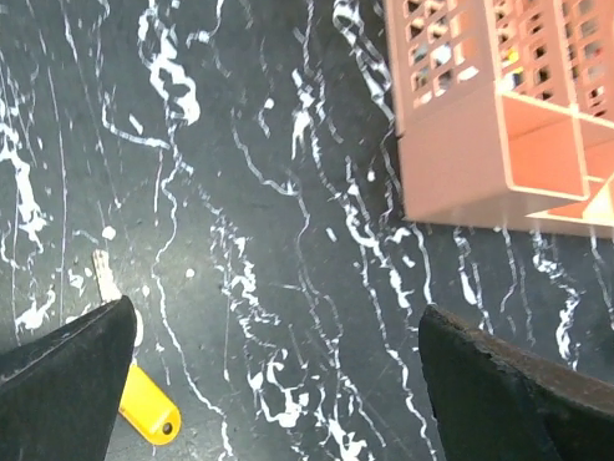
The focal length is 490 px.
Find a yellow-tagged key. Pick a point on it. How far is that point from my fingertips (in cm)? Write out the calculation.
Where the fingertips would meet: at (273, 313), depth ≈ 14.9 cm
Yellow-tagged key: at (146, 406), depth ≈ 24.5 cm
Ahead = object depth - fingertip depth = 24.5 - 14.9 = 9.6 cm
Right of the fingertips ≈ -6.5 cm
Down from the fingertips ≈ 6.0 cm
Total distance = √(ahead² + right² + down²) = √(9.6² + (-6.5)² + 6.0²) = 13.1 cm
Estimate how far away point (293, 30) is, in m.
0.34
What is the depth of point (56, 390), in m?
0.10
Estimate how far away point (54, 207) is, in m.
0.25
